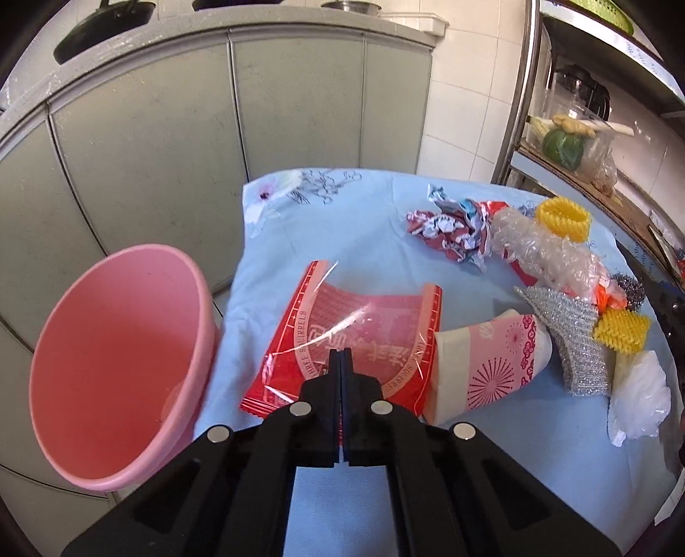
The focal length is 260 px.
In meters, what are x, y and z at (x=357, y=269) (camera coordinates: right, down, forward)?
(0.012, -0.016, 0.201)

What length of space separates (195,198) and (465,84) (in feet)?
3.18

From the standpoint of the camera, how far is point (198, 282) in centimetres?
17.2

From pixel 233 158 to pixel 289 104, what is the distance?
194mm

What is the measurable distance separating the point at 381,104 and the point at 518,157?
505 mm

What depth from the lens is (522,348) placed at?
5.01 inches

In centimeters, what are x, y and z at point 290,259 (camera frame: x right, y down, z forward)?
(-4.0, -2.4, 20.2)

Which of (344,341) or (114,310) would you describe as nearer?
(344,341)

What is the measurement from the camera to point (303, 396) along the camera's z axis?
0.289 ft

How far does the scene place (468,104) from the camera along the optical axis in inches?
28.08

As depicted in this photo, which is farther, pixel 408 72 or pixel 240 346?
pixel 408 72

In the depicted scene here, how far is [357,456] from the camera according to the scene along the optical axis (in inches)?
2.53

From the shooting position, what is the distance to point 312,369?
0.12m

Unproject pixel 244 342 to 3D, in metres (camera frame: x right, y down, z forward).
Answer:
(-0.060, 0.032, 0.153)

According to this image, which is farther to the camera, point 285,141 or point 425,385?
point 285,141

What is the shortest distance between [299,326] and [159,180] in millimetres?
533

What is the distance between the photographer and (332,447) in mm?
65

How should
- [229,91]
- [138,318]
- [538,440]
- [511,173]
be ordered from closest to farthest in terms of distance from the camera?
[538,440], [138,318], [229,91], [511,173]

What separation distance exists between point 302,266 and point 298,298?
0.211 ft

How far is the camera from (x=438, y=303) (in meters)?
0.14

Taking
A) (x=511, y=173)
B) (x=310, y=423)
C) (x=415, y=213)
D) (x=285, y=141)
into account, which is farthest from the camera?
(x=511, y=173)

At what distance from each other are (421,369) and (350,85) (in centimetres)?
78.0

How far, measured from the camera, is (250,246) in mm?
211
